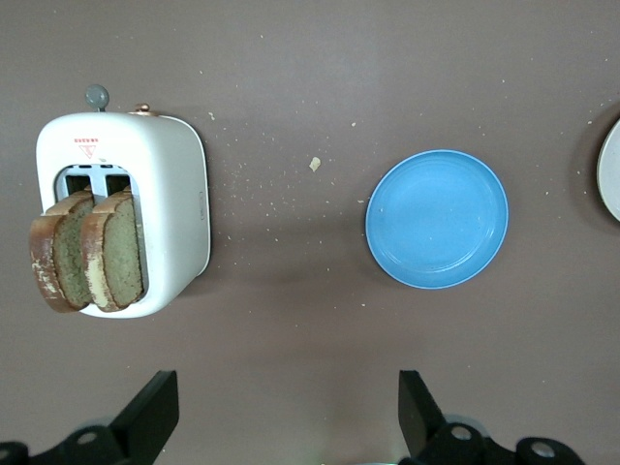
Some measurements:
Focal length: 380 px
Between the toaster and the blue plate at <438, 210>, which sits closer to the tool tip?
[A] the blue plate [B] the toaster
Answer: [B] the toaster
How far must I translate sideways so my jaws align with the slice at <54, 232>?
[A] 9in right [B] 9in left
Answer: [B] 9in left
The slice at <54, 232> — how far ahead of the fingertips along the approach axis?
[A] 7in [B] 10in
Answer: [A] 7in
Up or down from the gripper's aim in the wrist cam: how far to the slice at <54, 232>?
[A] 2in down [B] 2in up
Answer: [B] 2in up
